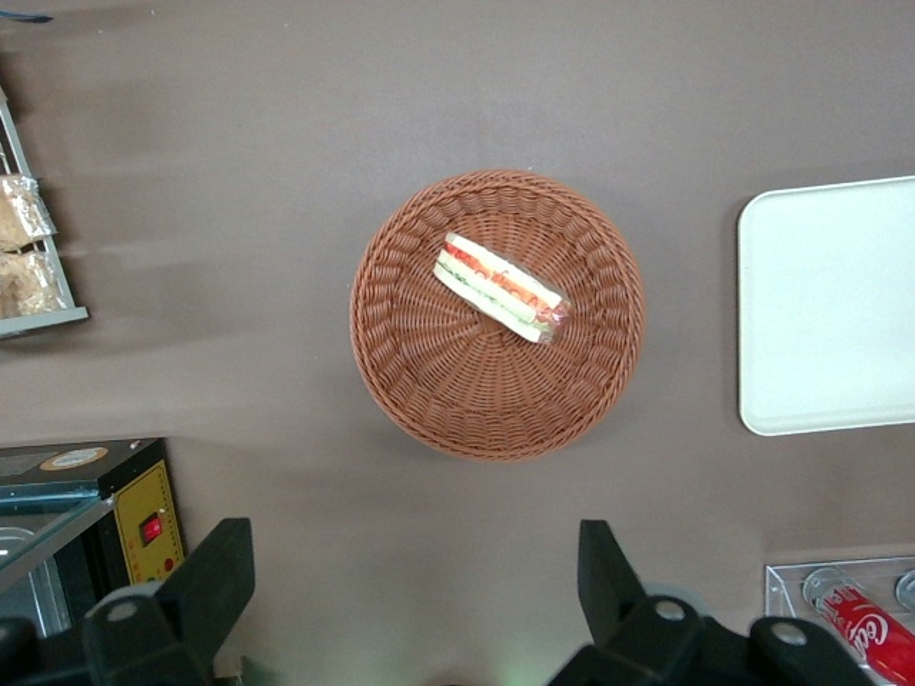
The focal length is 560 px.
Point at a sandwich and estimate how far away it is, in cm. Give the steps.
Position in the image: (499, 286)
Endpoints: (483, 311), (513, 264)
Apparent size = sqrt((513 - 483)**2 + (311 - 264)**2) = 56 px
Actual size ~ 5.1 cm
Depth = focal length * actual size / apparent size = 560 * 5.1 / 56 = 51.0 cm
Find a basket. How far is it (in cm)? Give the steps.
Position in the image: (429, 386)
Endpoints: (350, 301), (642, 328)
Apparent size = sqrt((642 - 350)**2 + (328 - 301)**2) = 293 px
Actual size ~ 29.1 cm
Depth = focal length * actual size / apparent size = 560 * 29.1 / 293 = 55.6 cm
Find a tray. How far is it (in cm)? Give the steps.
Position in the image: (837, 307)
Endpoints: (825, 185), (827, 430)
Apparent size = sqrt((827 - 825)**2 + (430 - 185)**2) = 245 px
Actual size ~ 26.6 cm
Depth = focal length * actual size / apparent size = 560 * 26.6 / 245 = 60.8 cm
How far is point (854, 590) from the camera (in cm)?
62.5
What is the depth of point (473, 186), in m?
0.521
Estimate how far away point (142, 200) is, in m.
0.593
